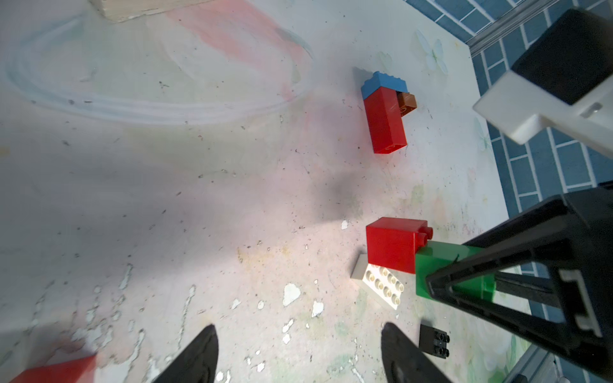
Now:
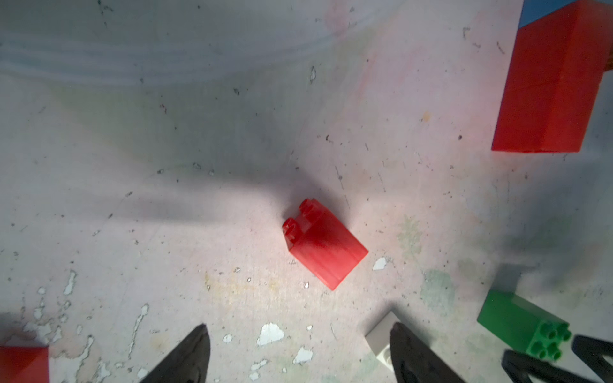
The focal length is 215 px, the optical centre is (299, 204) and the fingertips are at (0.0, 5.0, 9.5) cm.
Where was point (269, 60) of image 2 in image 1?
[257, 112]
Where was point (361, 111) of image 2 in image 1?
[309, 136]
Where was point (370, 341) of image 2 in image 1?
[355, 279]
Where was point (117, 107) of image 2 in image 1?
[170, 137]
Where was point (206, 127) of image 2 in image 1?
[228, 147]
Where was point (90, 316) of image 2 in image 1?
[142, 307]
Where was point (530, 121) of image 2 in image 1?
[384, 137]
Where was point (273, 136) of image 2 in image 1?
[267, 151]
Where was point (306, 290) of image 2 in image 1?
[307, 251]
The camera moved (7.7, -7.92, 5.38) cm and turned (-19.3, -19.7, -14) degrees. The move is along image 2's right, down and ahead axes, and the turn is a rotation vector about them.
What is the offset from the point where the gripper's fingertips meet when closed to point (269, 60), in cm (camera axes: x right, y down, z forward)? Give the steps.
In image 1: (257, 112)
Lens distortion: small
Corrected for the turn = (257, 112) rotated by (19.3, 19.7, 14) degrees = (371, 5)
Shift in x = 371 - 269 = 102 px
Pixels from centre = 371 - 299 = 72 px
Depth = (focal length * move right - pixels from centre * move ahead) / shift = (215 * 7.7 - 72 * 5.38) / 102 = (1655.5 - 387.36) / 102 = 1268.14 / 102 = 12.4 cm
Right of the camera: about -1.8 cm
Down from the camera: about -7.8 cm
Offset = (right, down, depth) - fingertips = (-1.8, -7.8, 12.4) - (0.0, 5.0, 9.5) = (-1.8, -12.8, 2.9) cm
Would the fingertips close on that exact spot? no
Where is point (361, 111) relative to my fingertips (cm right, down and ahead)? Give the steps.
In image 1: (309, 136)
Lens distortion: small
Corrected for the turn = (309, 136) rotated by (19.3, 19.7, 14) degrees = (431, 47)
Shift in x = 431 - 361 = 70 px
Pixels from centre = 431 - 299 = 132 px
Depth = (focal length * move right - pixels from centre * move ahead) / shift = (215 * 7.7 - 132 * 5.38) / 70 = (1655.5 - 710.16) / 70 = 945.34 / 70 = 13.5 cm
Right of the camera: about 3.9 cm
Down from the camera: about -5.5 cm
Offset = (right, down, depth) - fingertips = (3.9, -5.5, 13.5) - (0.0, 5.0, 9.5) = (3.9, -10.5, 4.0) cm
Would the fingertips close on that exact spot? no
